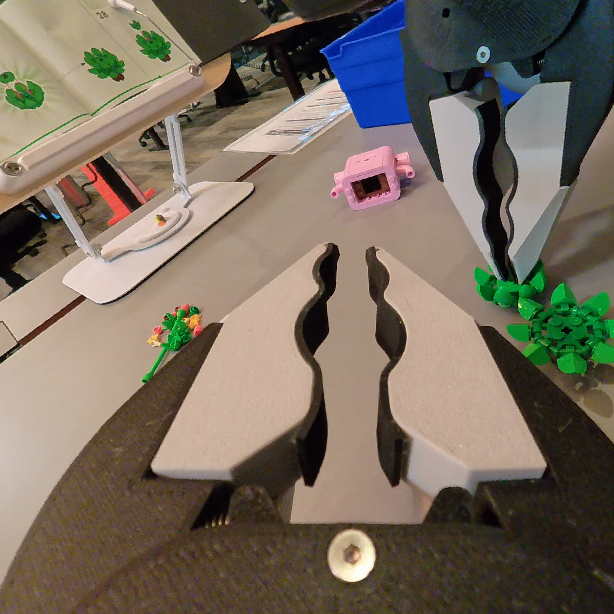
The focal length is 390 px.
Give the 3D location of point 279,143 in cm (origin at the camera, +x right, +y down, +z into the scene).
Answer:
(-3.4, -25.3, 60.2)

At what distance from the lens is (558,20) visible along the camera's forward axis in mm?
119

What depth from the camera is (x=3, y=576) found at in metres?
0.24

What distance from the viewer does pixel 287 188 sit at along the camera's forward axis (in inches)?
18.28

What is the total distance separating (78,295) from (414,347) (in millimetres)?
479

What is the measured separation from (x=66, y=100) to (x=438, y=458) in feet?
1.39

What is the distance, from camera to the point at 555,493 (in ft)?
0.19

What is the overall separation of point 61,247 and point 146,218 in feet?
9.91

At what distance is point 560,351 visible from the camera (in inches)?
6.21

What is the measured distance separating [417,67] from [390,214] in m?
0.16

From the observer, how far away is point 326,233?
1.157ft

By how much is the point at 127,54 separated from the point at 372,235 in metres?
0.29

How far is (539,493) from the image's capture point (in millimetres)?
58

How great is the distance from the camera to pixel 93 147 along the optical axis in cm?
37.0

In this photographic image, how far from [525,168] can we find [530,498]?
14.7cm

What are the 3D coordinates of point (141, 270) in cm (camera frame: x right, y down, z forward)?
(-17.0, -4.1, 44.9)

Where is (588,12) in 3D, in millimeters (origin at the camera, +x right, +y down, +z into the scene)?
(96, -99, 116)

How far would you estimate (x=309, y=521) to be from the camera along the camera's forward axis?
0.18m
